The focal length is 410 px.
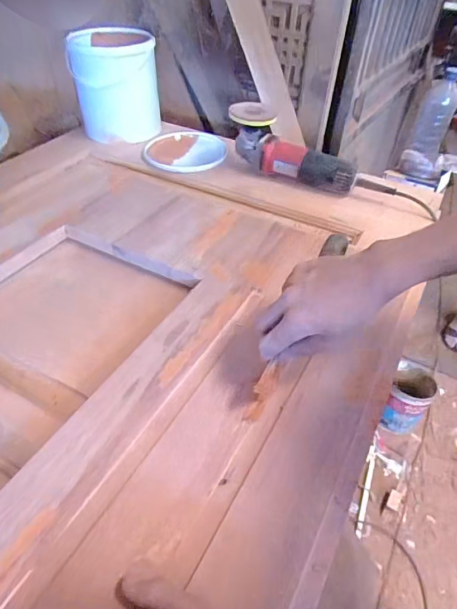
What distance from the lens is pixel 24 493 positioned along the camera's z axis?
0.360 m

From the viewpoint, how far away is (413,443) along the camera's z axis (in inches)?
56.62

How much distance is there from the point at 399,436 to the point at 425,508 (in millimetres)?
232

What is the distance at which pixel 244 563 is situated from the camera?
0.327 metres

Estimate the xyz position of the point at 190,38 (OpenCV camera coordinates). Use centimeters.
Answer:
(-10.4, -73.1, 112.8)

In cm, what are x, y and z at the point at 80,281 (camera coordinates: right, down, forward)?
(-22.1, -3.5, 61.3)

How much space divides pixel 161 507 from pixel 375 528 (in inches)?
46.08

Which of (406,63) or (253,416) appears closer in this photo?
(253,416)

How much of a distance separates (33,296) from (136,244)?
6.34 inches

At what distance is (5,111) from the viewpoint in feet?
3.562

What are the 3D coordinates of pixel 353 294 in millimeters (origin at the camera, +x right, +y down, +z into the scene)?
(111, -9, 365)

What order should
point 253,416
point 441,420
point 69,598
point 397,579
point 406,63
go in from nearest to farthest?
point 69,598 < point 253,416 < point 397,579 < point 441,420 < point 406,63

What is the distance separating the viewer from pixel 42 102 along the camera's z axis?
1.102 meters

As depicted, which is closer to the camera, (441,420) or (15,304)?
(15,304)

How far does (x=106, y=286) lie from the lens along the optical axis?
0.609 metres

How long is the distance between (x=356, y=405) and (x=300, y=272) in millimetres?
154

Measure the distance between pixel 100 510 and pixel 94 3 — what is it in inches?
50.13

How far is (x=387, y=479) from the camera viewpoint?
136.8 cm

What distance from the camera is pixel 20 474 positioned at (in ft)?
1.223

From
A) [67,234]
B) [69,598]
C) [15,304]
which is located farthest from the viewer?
[67,234]

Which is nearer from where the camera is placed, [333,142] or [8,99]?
[8,99]

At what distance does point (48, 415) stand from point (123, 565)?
18.1 centimetres

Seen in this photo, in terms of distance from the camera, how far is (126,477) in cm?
37.4
